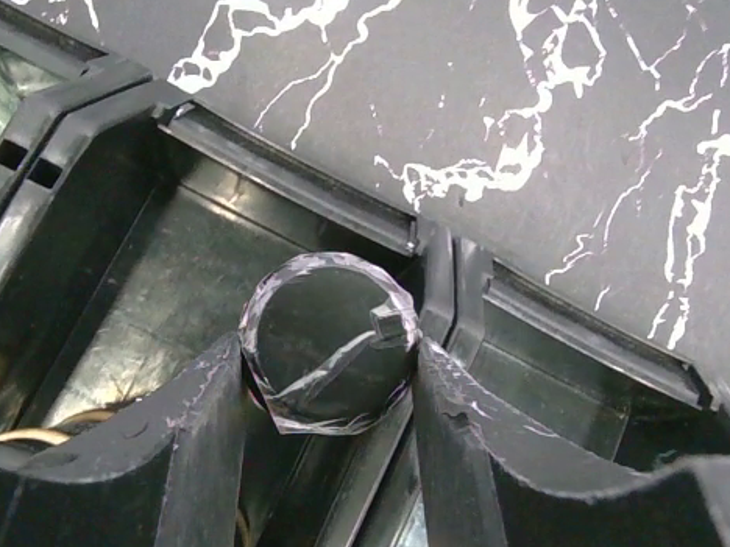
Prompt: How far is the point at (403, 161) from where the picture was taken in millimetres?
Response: 258

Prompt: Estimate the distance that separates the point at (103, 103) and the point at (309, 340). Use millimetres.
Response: 100

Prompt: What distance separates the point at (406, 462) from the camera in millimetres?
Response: 77

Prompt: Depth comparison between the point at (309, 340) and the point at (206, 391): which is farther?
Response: point at (309, 340)

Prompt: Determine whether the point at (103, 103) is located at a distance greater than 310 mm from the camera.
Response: no

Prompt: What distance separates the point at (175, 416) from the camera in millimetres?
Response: 91

